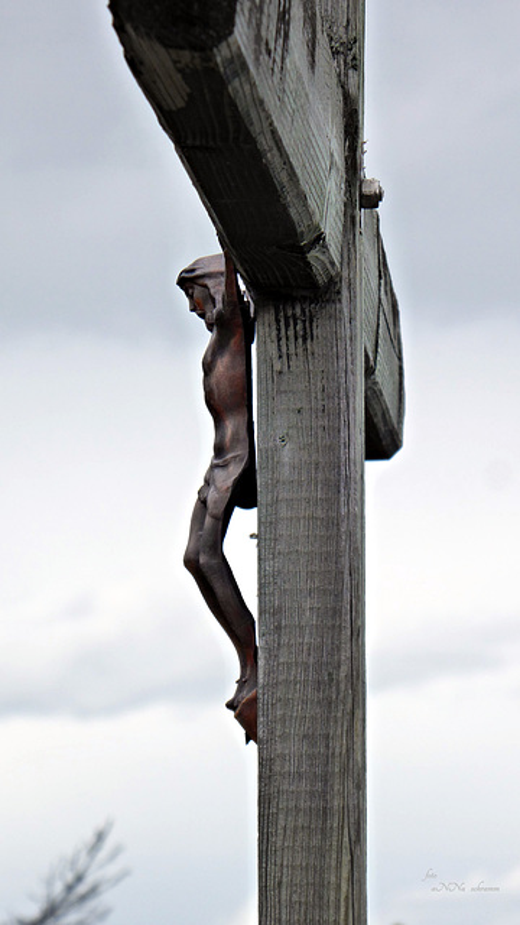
Query: Range to the bronze crucifix figure?
Result: Close to 2.33 metres.
